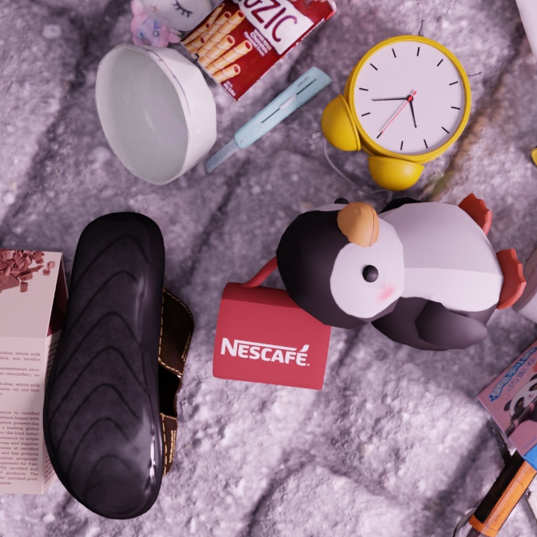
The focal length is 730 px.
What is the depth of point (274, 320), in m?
0.616
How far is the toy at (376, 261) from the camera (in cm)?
61.3
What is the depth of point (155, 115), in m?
0.597
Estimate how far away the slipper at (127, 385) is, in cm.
65.2
